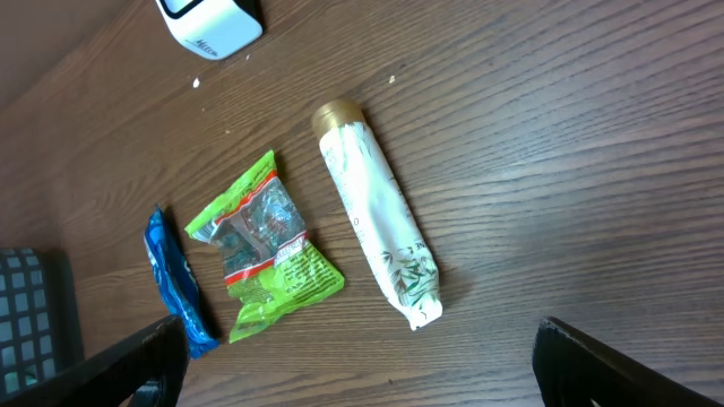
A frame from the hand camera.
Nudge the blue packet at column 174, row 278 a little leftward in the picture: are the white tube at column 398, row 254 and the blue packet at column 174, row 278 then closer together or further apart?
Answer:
Further apart.
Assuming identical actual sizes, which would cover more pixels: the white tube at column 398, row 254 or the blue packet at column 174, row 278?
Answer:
The white tube.
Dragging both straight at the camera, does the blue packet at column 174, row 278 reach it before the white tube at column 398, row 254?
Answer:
No.
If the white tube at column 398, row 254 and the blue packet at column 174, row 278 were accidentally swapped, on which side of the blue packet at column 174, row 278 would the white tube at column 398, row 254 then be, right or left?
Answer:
Left.
